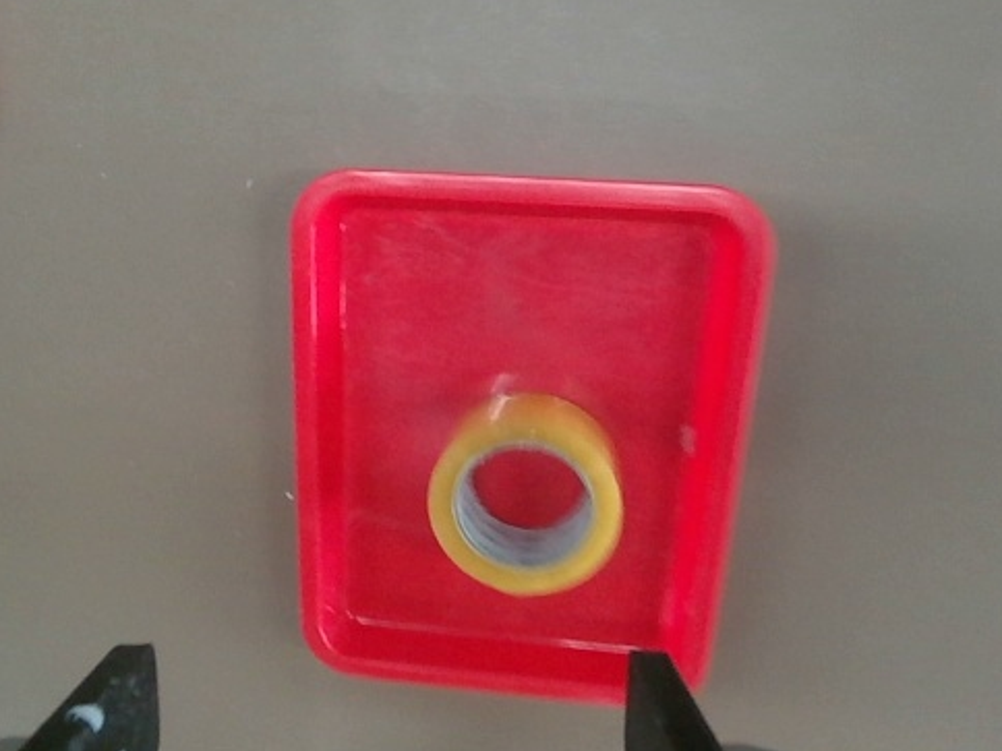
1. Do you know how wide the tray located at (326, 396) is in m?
0.269 m
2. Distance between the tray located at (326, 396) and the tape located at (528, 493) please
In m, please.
0.144 m
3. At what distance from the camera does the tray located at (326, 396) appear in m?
0.495 m
